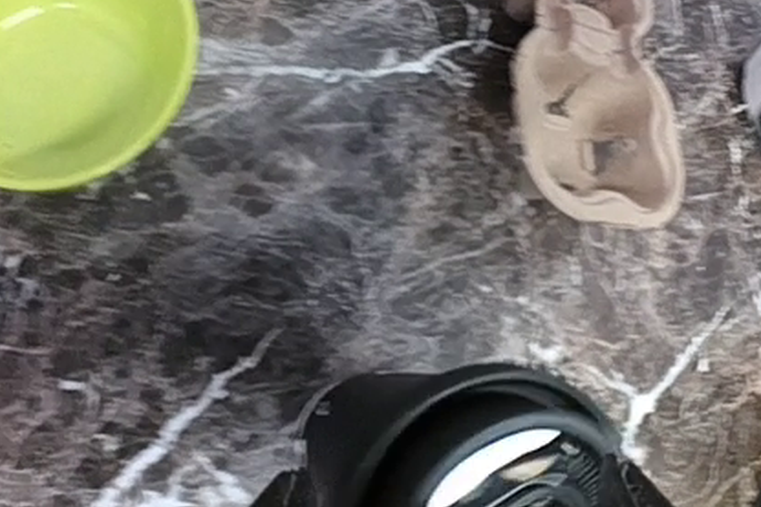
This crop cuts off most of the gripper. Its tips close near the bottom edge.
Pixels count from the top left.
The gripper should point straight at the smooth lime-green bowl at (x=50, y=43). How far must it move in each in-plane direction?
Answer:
Left by 16.8cm, then up by 4.3cm
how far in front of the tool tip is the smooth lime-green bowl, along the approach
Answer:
16.2cm
